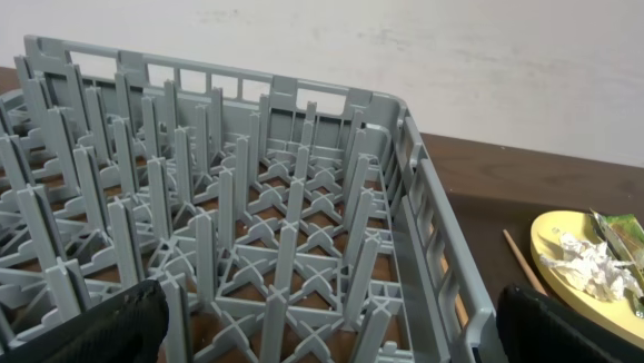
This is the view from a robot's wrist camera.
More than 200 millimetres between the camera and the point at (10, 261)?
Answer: Yes
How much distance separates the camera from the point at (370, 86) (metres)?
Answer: Somewhere near 0.576 metres.
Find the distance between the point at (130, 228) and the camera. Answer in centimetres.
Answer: 22.8 centimetres or so.
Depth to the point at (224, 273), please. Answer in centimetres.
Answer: That's 28.1 centimetres.
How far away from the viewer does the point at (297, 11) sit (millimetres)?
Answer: Roughly 522 millimetres from the viewpoint.
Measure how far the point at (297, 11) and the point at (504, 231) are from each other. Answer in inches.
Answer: 15.9 inches or so.
